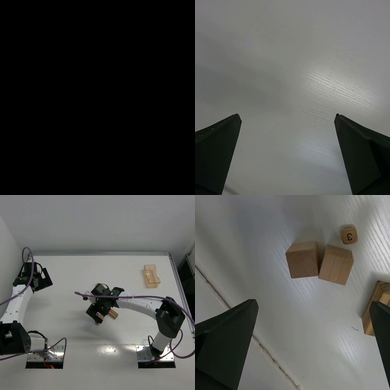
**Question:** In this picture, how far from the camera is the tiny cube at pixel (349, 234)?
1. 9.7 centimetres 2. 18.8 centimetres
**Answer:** 2

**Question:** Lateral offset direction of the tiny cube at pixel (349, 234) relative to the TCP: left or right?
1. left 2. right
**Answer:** 2

